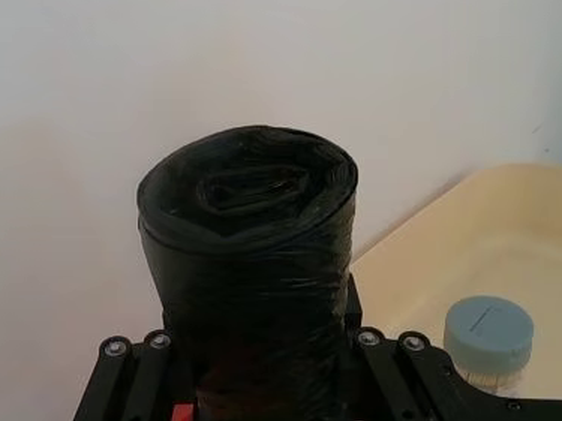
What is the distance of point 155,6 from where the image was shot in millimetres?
246

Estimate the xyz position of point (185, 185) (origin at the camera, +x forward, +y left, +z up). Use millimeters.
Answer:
(138, 23, 6)

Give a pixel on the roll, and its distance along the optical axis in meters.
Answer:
(246, 225), 0.129 meters

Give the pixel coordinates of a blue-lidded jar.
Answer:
(489,331)

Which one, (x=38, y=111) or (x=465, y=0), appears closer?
(x=38, y=111)

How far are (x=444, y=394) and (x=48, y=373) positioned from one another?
0.645 ft

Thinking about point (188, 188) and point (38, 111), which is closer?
point (188, 188)

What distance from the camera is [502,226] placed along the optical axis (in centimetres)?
55.9

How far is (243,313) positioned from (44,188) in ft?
0.475

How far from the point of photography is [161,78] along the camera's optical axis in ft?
0.861

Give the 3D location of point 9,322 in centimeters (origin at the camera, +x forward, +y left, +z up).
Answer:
(24.5, 11.7, -4.9)

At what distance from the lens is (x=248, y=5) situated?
0.282 meters

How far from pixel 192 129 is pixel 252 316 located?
6.53 inches

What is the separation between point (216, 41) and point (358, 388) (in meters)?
0.183

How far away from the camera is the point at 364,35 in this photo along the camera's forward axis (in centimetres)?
35.7

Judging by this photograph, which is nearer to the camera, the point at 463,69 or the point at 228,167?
the point at 228,167

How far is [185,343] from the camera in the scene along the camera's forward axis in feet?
0.474

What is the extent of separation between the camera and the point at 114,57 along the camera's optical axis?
242mm

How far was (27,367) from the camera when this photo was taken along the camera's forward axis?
25.7 centimetres
